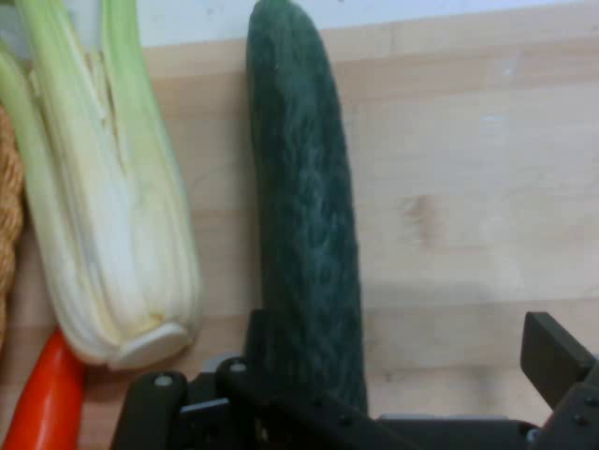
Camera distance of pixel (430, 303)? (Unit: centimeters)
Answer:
The camera is 22.7 centimeters from pixel (430, 303).
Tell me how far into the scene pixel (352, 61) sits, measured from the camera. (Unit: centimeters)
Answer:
It's roughly 26.9 centimeters from the lens.
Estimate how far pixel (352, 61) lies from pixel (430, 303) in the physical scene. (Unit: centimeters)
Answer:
They're about 12.0 centimeters apart.
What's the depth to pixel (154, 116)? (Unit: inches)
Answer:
Somewhere near 10.0 inches.
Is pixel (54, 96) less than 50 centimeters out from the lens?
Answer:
yep
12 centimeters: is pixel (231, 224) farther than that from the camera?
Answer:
yep
